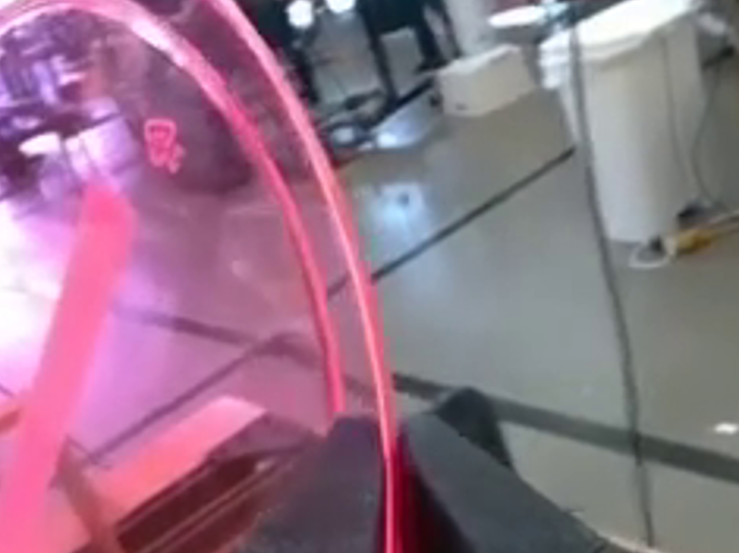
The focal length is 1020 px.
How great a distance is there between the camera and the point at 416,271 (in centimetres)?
365.9

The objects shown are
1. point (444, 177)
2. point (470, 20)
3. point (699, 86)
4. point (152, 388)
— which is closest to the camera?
point (152, 388)

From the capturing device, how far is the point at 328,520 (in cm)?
7.9

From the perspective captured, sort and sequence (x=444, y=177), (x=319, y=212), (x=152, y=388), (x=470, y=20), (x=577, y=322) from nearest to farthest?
(x=319, y=212)
(x=152, y=388)
(x=577, y=322)
(x=444, y=177)
(x=470, y=20)

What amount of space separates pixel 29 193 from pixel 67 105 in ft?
0.05

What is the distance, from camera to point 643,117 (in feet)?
10.14

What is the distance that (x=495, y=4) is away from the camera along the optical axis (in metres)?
5.16

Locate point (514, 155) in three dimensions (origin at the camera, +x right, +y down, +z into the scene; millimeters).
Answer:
(617, -522, 4497)

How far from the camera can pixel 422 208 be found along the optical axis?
425.8 cm

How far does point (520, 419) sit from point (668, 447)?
0.41m

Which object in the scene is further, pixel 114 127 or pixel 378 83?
pixel 378 83

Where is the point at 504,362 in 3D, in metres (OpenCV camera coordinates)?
(0.363, 0.237, 2.824)

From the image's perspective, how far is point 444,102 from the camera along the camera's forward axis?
5447 mm

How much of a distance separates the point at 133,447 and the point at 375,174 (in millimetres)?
4837

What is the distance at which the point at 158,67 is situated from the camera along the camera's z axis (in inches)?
5.11

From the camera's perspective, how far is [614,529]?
2.02m

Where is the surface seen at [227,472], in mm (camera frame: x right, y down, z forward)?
(-18, 25, 128)

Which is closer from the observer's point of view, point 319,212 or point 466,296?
point 319,212

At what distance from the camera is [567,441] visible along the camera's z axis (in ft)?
7.74

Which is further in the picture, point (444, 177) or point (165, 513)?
point (444, 177)

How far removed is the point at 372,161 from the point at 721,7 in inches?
76.86

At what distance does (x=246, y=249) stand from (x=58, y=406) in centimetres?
4.5
